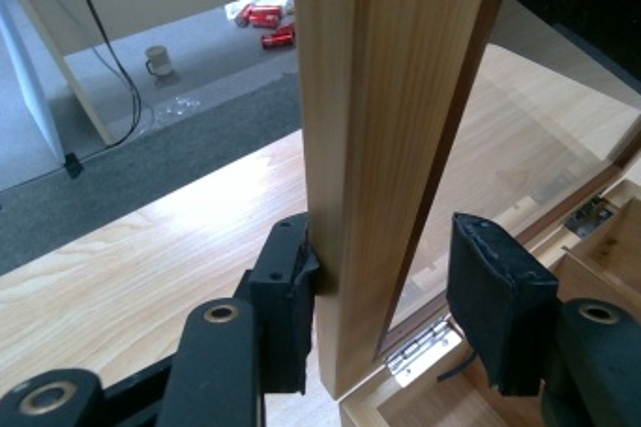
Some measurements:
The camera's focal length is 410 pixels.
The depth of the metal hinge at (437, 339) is 19.7 cm.
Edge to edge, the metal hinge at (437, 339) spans 1.4 cm.
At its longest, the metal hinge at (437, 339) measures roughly 3.6 cm.
